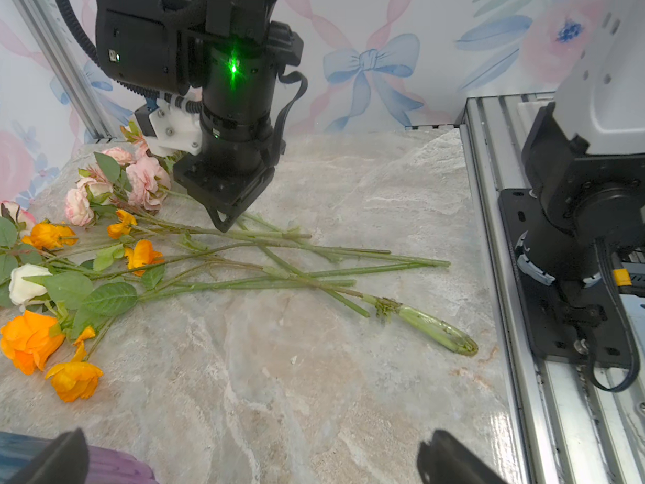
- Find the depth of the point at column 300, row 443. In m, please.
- roughly 0.303 meters
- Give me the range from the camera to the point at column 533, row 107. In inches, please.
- roughly 23.0 inches
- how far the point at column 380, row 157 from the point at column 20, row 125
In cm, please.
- roughly 63.0 centimeters
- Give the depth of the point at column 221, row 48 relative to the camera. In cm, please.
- roughly 21.1 centimeters
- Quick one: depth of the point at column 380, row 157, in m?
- roughly 0.544 meters
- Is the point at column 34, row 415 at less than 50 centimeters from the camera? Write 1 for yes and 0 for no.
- 1
